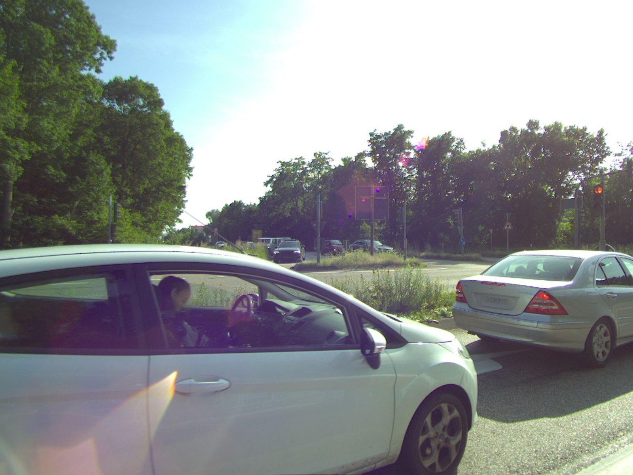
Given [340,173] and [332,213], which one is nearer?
[340,173]

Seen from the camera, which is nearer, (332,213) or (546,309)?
(546,309)

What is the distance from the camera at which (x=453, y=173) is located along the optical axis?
44880 mm

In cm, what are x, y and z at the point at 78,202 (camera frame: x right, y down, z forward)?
(-2683, -380, 4411)

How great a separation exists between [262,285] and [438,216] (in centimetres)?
4668

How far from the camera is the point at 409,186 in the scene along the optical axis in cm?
5612

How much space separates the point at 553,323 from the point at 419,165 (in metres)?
47.5

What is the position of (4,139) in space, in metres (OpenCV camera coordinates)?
(-21.32, -6.40, 26.82)

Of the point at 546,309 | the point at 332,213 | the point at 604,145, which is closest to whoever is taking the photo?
the point at 546,309

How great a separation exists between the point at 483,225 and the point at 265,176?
4258 centimetres

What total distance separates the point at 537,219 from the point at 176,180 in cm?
4574

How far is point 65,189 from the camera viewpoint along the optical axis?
4482 cm

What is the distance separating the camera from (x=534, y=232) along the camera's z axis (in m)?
46.2

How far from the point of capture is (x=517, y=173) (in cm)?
4573

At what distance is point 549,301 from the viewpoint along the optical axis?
14.9 feet

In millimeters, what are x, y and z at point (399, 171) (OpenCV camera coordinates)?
(10146, -7719, 47697)

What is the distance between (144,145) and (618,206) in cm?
6068

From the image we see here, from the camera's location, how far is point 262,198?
238ft

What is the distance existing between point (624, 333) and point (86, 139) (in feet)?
172

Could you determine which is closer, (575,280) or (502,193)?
(575,280)

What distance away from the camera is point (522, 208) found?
44.2 meters

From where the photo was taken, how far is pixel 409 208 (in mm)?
59612

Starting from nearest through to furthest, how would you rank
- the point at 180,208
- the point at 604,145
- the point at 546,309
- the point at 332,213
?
the point at 546,309 → the point at 604,145 → the point at 332,213 → the point at 180,208
